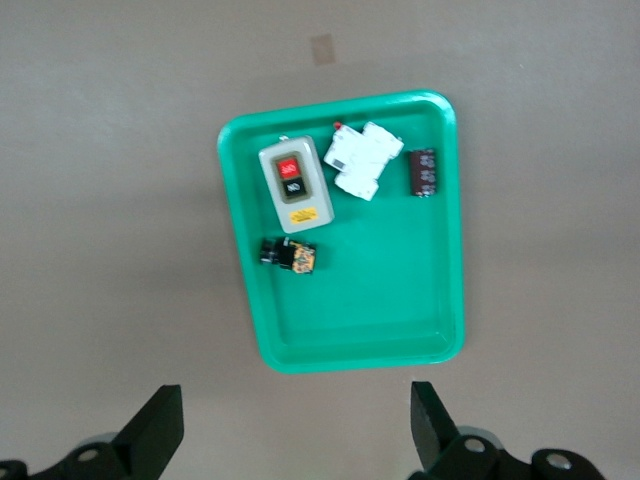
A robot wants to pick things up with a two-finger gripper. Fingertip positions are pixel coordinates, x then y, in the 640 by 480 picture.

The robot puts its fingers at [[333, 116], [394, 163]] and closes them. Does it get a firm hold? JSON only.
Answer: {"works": true}

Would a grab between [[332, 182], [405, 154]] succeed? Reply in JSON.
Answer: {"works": false, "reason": "blocked"}

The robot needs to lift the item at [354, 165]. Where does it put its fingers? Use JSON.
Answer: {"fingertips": [[328, 138], [394, 164]]}

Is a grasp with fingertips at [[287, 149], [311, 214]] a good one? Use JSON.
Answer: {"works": false, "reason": "too_narrow"}

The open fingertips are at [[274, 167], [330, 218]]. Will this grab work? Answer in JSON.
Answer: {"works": false, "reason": "finger_hits_object"}

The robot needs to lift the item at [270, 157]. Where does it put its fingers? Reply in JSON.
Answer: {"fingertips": [[267, 191], [332, 173]]}

